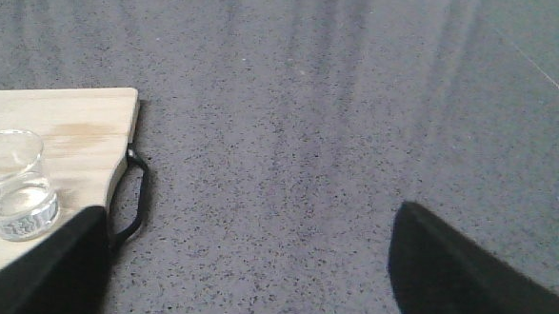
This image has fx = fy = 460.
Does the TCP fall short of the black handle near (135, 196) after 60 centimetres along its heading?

No

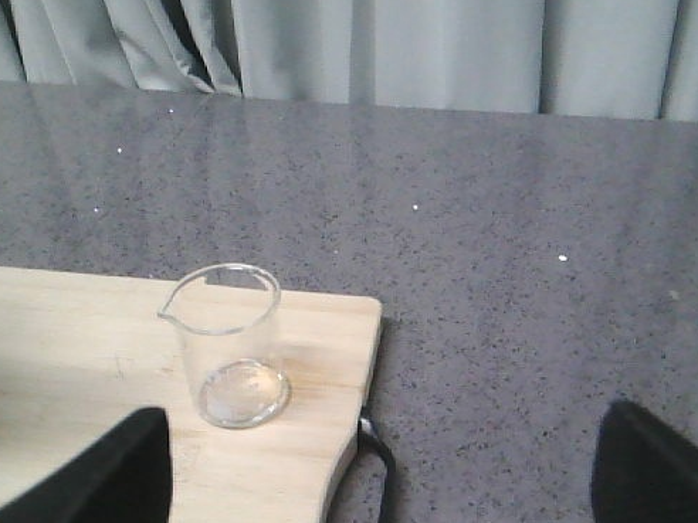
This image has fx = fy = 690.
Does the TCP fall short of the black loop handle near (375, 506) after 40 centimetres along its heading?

No

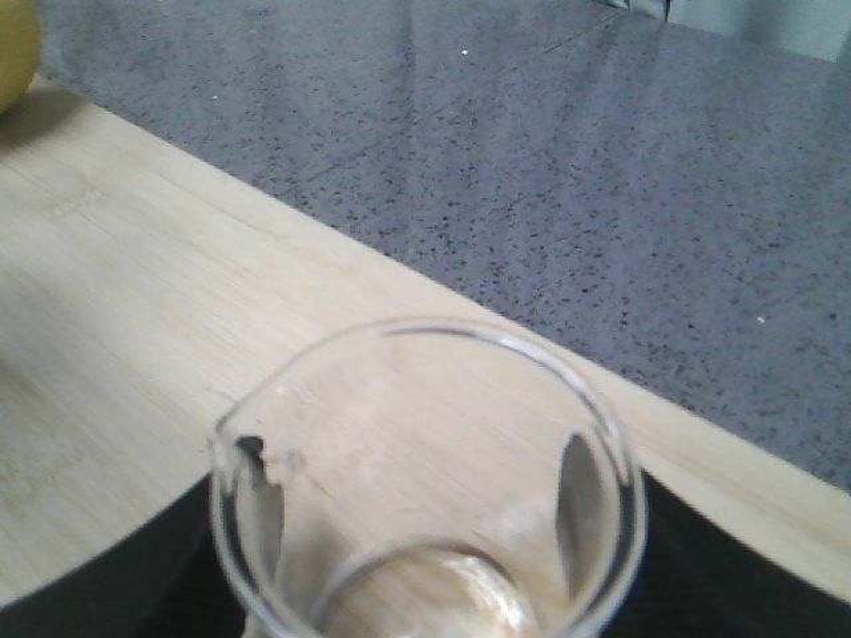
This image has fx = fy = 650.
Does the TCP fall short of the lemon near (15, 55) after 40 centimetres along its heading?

No

